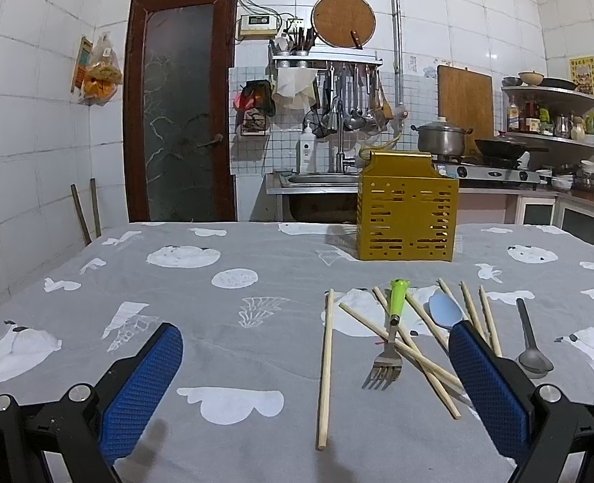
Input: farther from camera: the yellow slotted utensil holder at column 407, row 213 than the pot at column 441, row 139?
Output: No
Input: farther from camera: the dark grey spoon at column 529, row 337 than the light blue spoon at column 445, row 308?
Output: No
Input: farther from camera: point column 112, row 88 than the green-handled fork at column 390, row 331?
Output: Yes
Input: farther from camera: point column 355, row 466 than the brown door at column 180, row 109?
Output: No
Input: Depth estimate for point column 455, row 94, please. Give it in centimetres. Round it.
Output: 165 centimetres
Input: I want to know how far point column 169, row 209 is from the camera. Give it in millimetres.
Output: 1748 millimetres
